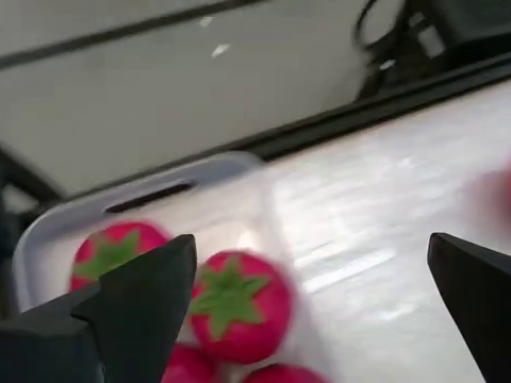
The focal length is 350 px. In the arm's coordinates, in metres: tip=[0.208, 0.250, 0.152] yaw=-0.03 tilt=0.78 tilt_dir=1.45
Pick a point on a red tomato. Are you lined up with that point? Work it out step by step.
Red tomato: at (242, 294)
Going straight down, the gripper lands at: (284, 297)
Offset right in the image ≈ -0.024 m
Offset up in the image ≈ 0.001 m
Image right, in the arm's axes = (cos(yaw), sin(yaw)) = (cos(-0.03), sin(-0.03)) = (1.000, -0.030)
Image up, in the arm's axes = (-sin(yaw), cos(yaw)) = (0.030, 1.000)
Move = offset right · image right + offset up · image up = -0.024 · (1.000, -0.030) + 0.001 · (0.030, 1.000) = (-0.024, 0.002) m
New position = tip + move = (0.208, 0.250) + (-0.024, 0.002) = (0.184, 0.252) m
Length of the move = √((-0.024)² + 0.002²) = 0.024 m
Lined up (within 0.02 m)? 0.024 ≥ 0.02, so no
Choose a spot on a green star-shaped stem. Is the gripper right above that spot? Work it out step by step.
Green star-shaped stem: at (114, 253)
Going straight down, the gripper lands at: (284, 297)
Offset right in the image ≈ -0.097 m
Offset up in the image ≈ 0.023 m
Image right, in the arm's axes = (cos(yaw), sin(yaw)) = (cos(-0.03), sin(-0.03)) = (1.000, -0.030)
Image up, in the arm's axes = (-sin(yaw), cos(yaw)) = (0.030, 1.000)
Move = offset right · image right + offset up · image up = -0.097 · (1.000, -0.030) + 0.023 · (0.030, 1.000) = (-0.096, 0.026) m
New position = tip + move = (0.208, 0.250) + (-0.096, 0.026) = (0.112, 0.276) m
Length of the move = √((-0.096)² + 0.026²) = 0.099 m
Lined up (within 0.02 m)? 0.099 ≥ 0.02, so no
